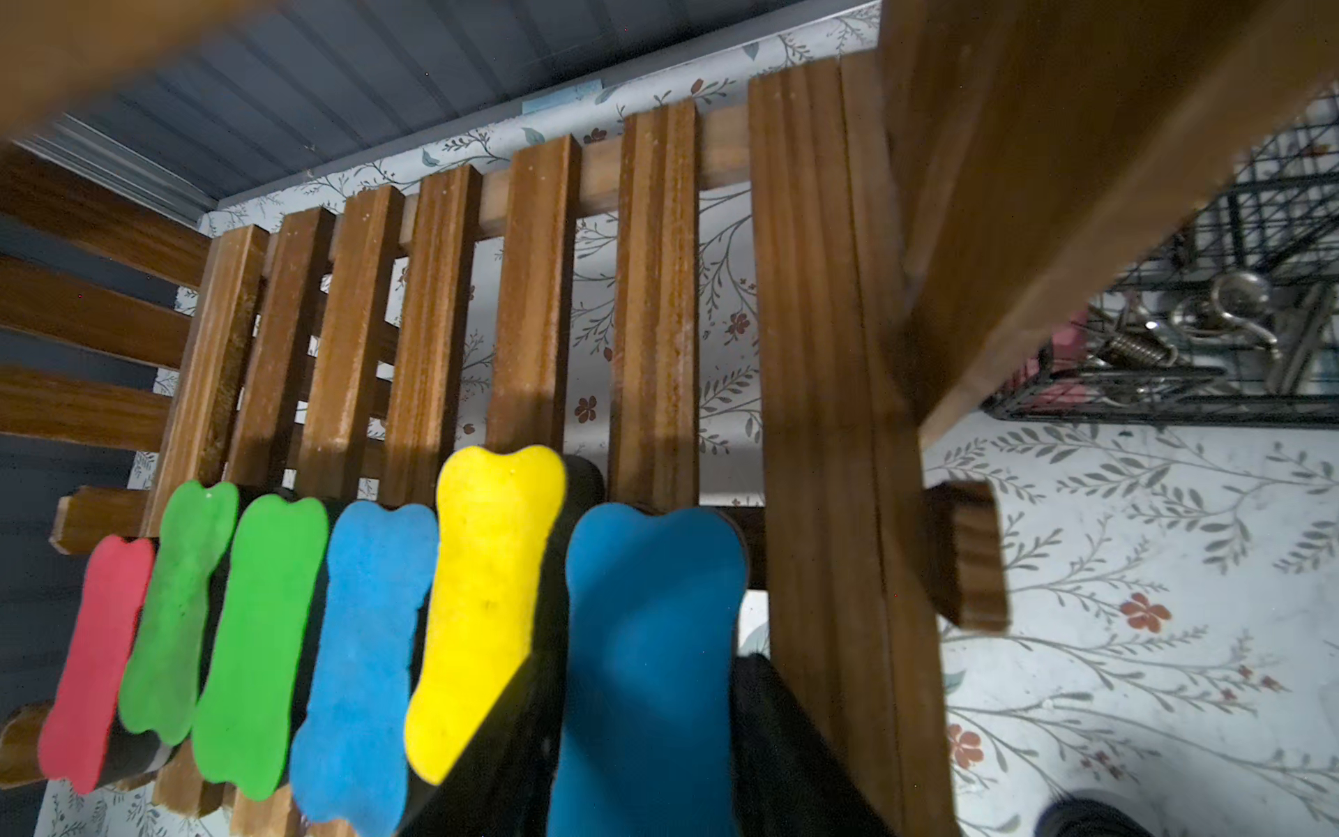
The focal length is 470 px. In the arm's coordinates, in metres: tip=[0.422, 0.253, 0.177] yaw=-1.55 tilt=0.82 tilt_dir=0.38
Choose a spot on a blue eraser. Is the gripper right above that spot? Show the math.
Blue eraser: pixel (651, 637)
Going straight down, the gripper lands at: (650, 678)
Gap right in the picture ≈ 0.004 m
Gap up in the picture ≈ 0.009 m
Picture right, in the arm's axes = (cos(yaw), sin(yaw)) = (cos(-1.55), sin(-1.55)) = (0.021, -1.000)
Picture up, in the arm's axes = (-sin(yaw), cos(yaw)) = (1.000, 0.021)
Move = gap right × picture right + gap up × picture up = 0.004 × (0.021, -1.000) + 0.009 × (1.000, 0.021) = (0.009, -0.004) m
Target = tip + move = (0.422, 0.253) + (0.009, -0.004) = (0.431, 0.249) m
Distance to move = √(0.009² + (-0.004)²) = 0.010 m
Lined up (within 0.02 m)? 0.010 < 0.02, so yes
